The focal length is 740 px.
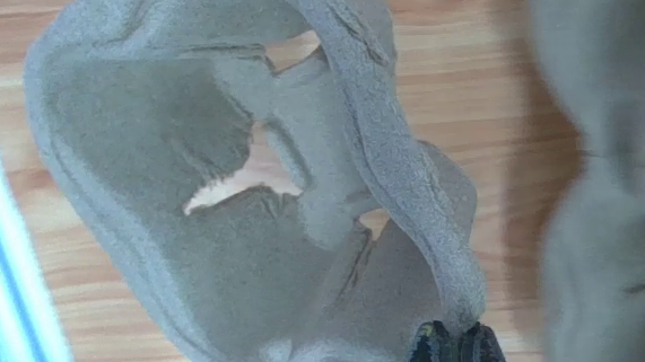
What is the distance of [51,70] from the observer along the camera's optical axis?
0.16 m

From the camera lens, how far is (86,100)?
0.529ft

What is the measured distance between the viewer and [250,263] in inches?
6.81

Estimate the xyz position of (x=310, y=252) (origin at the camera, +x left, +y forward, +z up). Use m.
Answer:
(0.002, 0.179, -0.017)

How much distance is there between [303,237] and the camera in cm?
18.0

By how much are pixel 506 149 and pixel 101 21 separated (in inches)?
5.71

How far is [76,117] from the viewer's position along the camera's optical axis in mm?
160

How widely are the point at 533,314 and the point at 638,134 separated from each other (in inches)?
3.52

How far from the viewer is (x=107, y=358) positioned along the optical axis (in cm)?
31.2

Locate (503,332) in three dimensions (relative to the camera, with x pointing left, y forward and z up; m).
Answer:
(-0.070, 0.275, -0.059)

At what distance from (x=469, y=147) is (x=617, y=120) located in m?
0.06

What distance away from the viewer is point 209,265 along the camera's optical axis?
0.551ft

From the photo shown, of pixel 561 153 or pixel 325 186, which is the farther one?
pixel 561 153

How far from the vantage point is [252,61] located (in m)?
0.18

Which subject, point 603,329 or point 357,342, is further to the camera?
point 603,329

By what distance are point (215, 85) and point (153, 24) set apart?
0.97 inches

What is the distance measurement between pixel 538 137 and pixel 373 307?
0.12 meters

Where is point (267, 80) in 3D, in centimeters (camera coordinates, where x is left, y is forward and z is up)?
(1.2, 17.9, 2.3)

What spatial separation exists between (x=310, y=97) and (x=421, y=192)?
5.9cm

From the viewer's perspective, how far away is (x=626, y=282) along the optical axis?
232 millimetres

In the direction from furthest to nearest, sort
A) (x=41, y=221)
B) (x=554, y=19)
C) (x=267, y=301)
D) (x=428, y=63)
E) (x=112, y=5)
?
(x=41, y=221) > (x=428, y=63) > (x=554, y=19) > (x=267, y=301) > (x=112, y=5)

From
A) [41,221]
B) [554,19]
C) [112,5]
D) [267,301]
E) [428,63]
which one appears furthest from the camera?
[41,221]

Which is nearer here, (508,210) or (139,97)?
(139,97)
